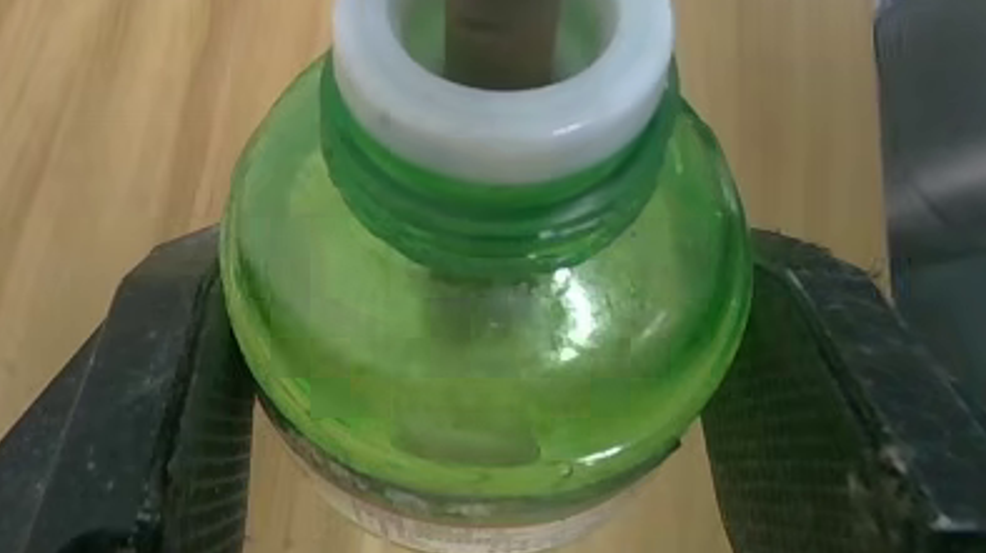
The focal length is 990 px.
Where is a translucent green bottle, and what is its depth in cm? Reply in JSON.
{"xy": [486, 289], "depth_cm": 6.6}
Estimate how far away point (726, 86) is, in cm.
21.5
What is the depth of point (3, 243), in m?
0.195
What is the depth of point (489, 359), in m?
0.067
